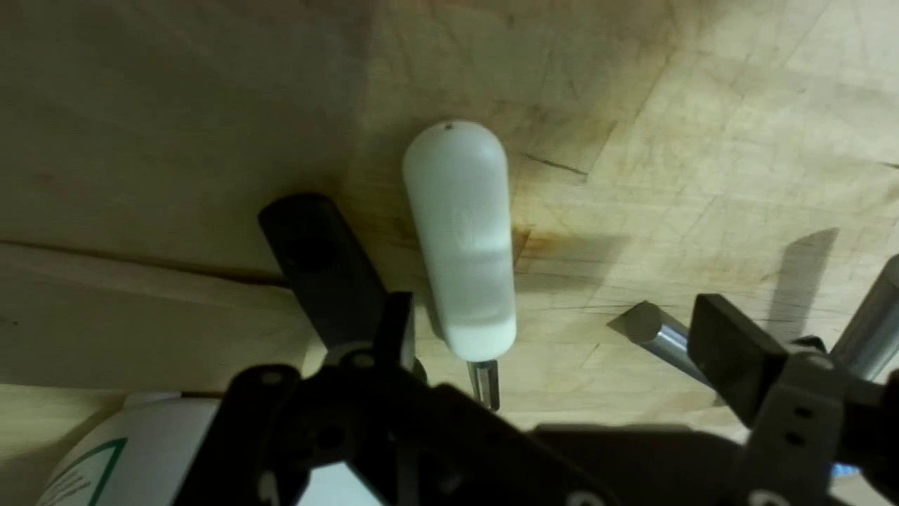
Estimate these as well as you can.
**Quick check: width of the thick white handle in mm? Return JSON.**
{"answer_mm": 28}

**For this image, determine the depth of the thick white handle. Report lengths in mm. Return JSON.**
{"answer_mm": 137}

